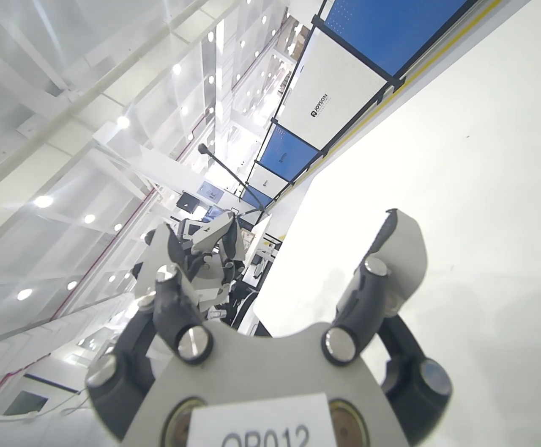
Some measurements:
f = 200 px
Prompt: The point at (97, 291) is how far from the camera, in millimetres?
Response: Roughly 5699 mm from the viewpoint.

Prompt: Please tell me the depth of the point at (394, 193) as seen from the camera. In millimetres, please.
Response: It's 315 mm away.

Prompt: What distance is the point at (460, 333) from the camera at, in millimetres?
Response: Somewhere near 154 mm.

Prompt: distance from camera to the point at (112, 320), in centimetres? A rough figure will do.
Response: It's about 583 cm away.

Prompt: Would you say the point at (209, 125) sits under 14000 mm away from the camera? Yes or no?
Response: yes

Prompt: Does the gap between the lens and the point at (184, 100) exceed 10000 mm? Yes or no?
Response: no

